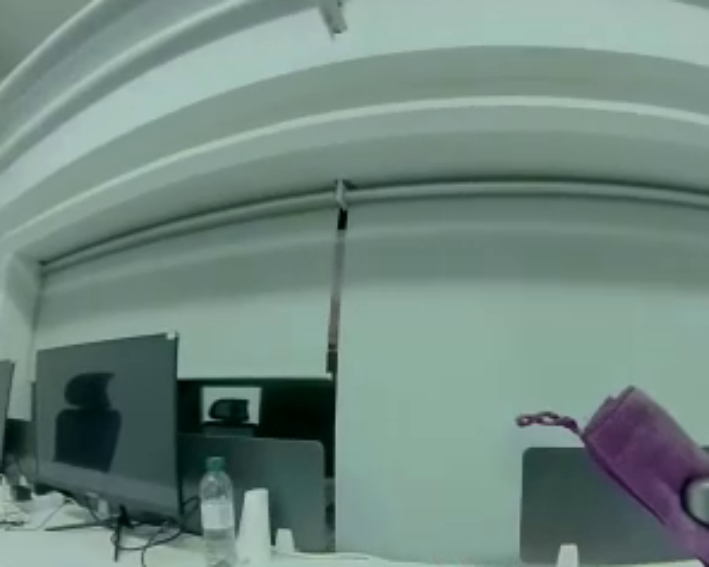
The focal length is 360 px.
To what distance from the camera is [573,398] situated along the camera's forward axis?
2.585ft

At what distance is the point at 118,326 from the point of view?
144.5 centimetres

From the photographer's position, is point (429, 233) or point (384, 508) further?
point (429, 233)

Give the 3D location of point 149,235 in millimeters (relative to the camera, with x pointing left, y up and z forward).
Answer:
(825, 223, 1495)

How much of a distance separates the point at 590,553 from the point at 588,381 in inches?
18.42

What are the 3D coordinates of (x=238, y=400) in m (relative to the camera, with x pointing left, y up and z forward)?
(0.379, -0.352, 1.120)

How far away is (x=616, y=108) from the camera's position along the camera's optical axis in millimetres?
847

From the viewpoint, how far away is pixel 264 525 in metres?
0.629

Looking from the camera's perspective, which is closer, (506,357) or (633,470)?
(633,470)

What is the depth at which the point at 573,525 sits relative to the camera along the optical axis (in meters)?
0.474

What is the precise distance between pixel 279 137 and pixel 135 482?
0.983 meters

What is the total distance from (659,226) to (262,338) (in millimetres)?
1274

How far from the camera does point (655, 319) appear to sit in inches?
30.92

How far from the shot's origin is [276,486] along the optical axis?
687mm

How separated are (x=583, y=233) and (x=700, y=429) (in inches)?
26.09

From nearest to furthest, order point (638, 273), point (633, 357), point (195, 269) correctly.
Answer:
point (633, 357) → point (638, 273) → point (195, 269)

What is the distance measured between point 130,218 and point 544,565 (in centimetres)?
177.9

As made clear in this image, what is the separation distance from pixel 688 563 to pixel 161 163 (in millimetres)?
1902

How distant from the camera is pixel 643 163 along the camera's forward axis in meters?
0.855

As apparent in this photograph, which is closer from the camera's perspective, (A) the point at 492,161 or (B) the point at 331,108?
(A) the point at 492,161

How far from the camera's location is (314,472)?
2.205 feet

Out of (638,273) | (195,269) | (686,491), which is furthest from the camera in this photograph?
(195,269)

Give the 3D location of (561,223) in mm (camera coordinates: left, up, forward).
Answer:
(-588, 206, 977)
